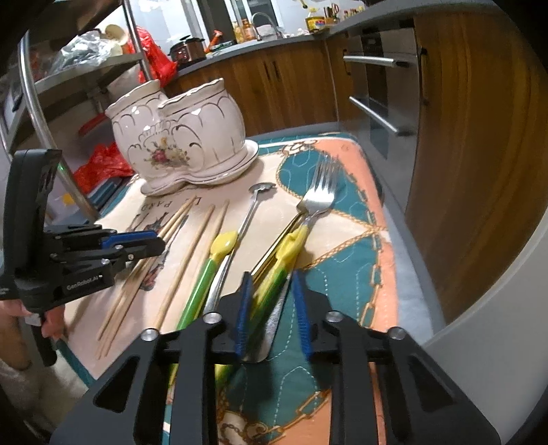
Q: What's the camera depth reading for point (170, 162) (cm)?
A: 22.2 cm
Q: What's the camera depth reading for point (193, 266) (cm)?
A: 16.4 cm
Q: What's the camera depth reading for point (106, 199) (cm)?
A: 46.2 cm
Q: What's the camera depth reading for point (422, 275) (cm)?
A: 52.4 cm
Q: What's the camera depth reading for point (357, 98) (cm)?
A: 82.9 cm
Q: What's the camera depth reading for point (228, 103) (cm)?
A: 19.0 cm
